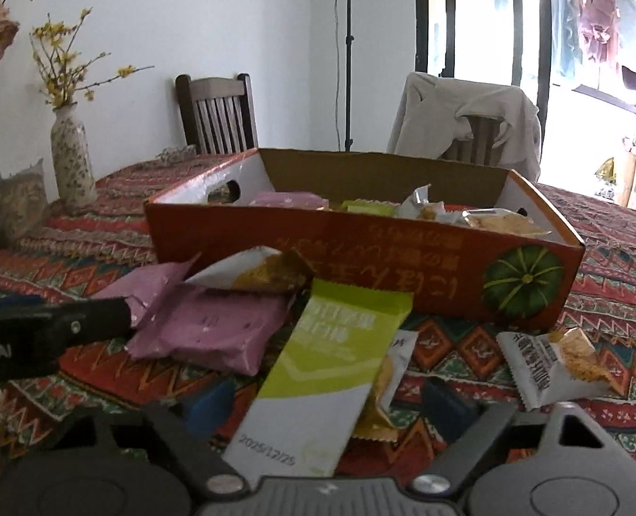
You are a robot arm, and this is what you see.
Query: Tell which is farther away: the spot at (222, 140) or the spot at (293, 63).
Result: spot at (293, 63)
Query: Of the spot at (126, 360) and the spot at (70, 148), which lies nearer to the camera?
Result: spot at (126, 360)
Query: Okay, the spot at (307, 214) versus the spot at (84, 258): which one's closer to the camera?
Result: spot at (307, 214)
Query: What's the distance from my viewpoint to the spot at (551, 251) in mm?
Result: 191
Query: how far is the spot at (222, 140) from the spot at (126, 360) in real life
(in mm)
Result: 1017
